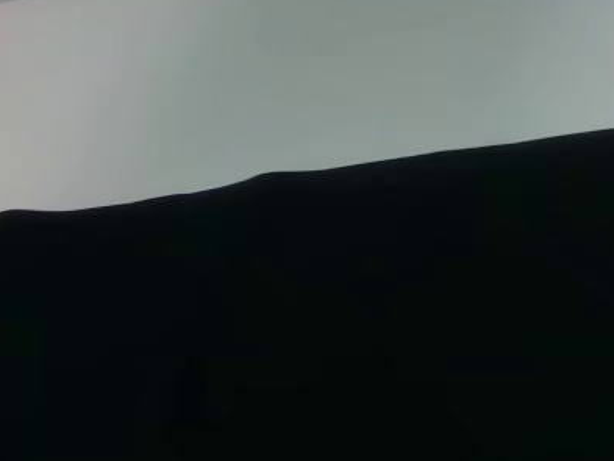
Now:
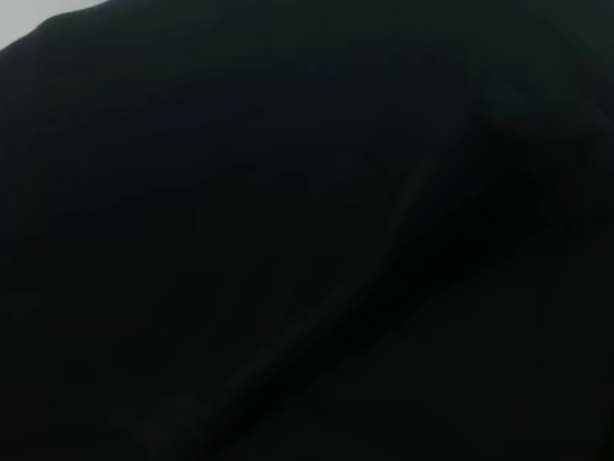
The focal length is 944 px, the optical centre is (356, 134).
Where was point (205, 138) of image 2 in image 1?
[226, 443]
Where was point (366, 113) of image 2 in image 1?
out of view
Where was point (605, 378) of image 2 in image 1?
out of view
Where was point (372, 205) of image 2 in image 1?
out of view
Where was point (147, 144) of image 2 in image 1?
[138, 429]
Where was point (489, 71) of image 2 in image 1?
out of view
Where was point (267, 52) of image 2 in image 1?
[314, 340]
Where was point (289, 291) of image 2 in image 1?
out of view
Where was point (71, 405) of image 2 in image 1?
out of view
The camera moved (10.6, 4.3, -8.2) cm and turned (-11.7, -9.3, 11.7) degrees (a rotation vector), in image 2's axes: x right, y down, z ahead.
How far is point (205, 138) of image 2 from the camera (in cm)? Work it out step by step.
Same point in image 1: (226, 443)
Lens distortion: small
Corrected for the turn = (226, 443) rotated by (11.7, 9.3, -11.7) degrees = (425, 244)
Shift in x = 425 − 205 = 220 px
Pixels from centre = 425 − 356 = 69 px
Depth = (focal length × move right − pixels from centre × move ahead) ÷ shift = (944 × 10.6 − 69 × (-8.2)) ÷ 220 = (10006.4 − (-565.8)) ÷ 220 = 10572.2 ÷ 220 = 48.1 cm
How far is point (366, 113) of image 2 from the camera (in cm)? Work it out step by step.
Same point in image 1: out of view, so can't triangulate
Depth ≈ 42.1 cm
